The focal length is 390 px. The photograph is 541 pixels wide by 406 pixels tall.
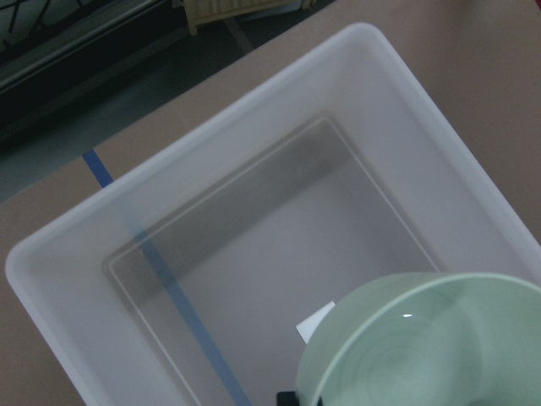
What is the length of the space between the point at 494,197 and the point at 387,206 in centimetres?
10.1

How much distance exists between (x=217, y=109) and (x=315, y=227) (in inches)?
4.94

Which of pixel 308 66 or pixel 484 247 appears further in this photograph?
pixel 484 247

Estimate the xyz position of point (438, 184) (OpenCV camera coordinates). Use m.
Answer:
(0.110, -0.013, 0.258)

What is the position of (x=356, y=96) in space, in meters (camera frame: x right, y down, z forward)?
(0.060, -0.076, 0.274)

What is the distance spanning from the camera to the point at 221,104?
1.063 ft

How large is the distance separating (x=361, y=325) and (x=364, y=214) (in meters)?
0.173

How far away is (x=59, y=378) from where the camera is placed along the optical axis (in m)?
0.283

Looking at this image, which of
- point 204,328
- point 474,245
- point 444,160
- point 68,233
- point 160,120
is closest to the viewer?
point 68,233

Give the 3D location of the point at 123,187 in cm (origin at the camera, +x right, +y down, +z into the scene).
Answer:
(-7.5, -0.9, 20.1)

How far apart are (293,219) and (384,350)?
13.3cm

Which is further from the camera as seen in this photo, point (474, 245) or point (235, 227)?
point (235, 227)

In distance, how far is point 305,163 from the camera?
320 mm

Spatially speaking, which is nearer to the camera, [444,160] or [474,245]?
[444,160]

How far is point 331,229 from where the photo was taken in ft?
1.026

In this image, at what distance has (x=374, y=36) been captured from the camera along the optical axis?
8.91 inches

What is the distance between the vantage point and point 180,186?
26.3cm

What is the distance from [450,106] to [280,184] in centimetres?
16.5

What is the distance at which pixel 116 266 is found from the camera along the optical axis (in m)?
0.297

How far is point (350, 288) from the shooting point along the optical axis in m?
0.303

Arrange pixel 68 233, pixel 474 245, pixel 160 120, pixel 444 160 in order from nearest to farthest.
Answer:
pixel 68 233 → pixel 444 160 → pixel 474 245 → pixel 160 120

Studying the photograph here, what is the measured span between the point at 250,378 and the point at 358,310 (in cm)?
16.0

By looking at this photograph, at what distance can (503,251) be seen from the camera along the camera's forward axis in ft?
0.781
